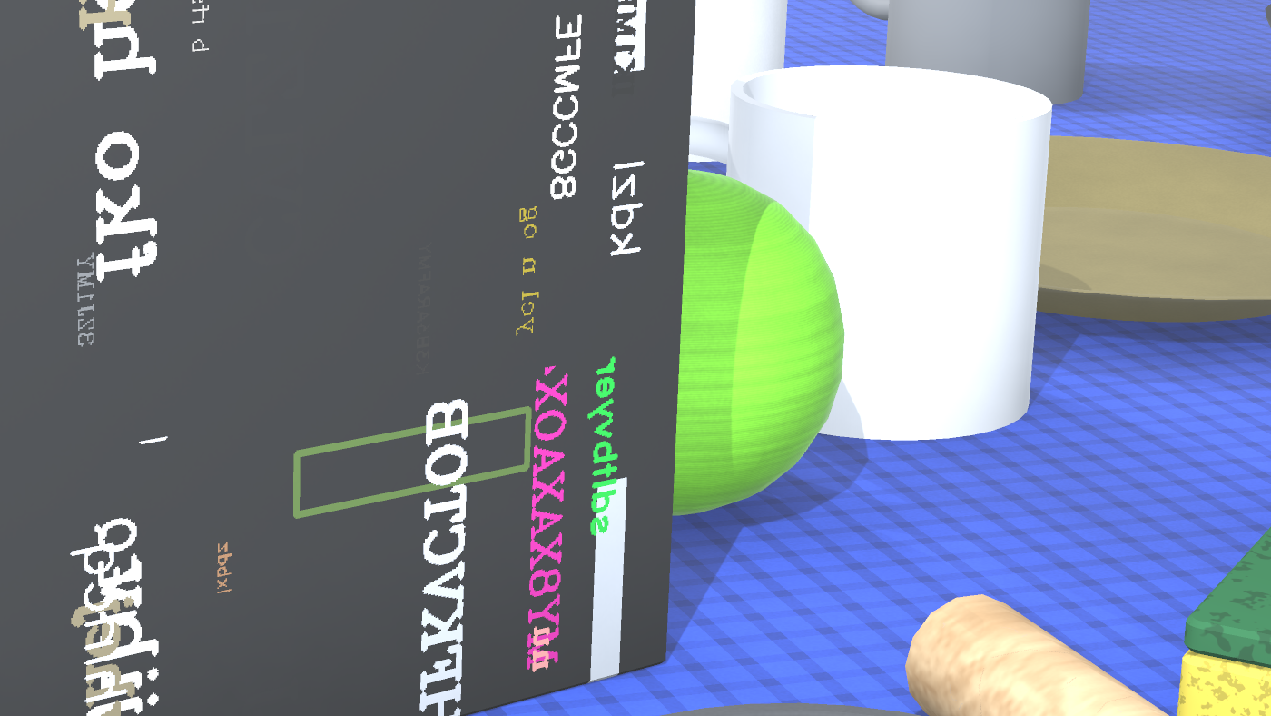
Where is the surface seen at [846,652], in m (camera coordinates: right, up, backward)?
(0.042, -0.058, -0.595)

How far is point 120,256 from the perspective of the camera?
1.592ft

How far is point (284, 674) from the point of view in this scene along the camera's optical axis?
0.53 meters

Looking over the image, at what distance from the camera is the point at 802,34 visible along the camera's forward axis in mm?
1287

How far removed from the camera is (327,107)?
0.50 m

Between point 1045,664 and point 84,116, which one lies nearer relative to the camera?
point 84,116

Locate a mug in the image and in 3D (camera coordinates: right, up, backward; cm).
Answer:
[907,230], at (6.5, 3.0, -71.7)

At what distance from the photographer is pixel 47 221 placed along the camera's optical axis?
47.5cm

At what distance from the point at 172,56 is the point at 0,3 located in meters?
0.03

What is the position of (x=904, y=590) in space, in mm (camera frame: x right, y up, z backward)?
(56, -48, -630)

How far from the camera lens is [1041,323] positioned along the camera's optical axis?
0.84 metres

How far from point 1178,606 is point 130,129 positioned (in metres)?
0.26

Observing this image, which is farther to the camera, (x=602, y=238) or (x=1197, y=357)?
(x=1197, y=357)

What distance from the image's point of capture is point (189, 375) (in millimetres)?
499

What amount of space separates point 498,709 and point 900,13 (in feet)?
2.12

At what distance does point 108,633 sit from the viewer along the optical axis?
0.50 m

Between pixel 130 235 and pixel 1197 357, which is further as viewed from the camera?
pixel 1197 357

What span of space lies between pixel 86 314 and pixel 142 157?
27 millimetres
